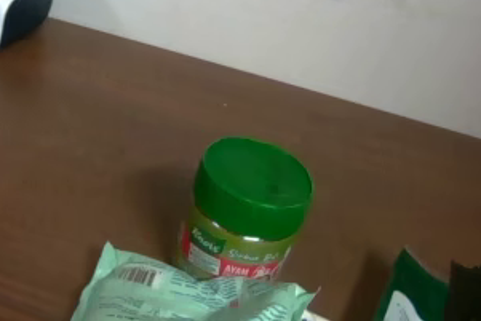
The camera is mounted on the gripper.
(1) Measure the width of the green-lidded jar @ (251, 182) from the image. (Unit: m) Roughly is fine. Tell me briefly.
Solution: The width of the green-lidded jar @ (251, 182) is 0.06 meters.
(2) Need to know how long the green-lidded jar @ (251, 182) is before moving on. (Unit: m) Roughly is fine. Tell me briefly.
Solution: A ruler laid along the green-lidded jar @ (251, 182) would read about 0.08 meters.
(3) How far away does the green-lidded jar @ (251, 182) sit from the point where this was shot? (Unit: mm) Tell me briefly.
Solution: The green-lidded jar @ (251, 182) appears at a camera distance of 281 millimeters.
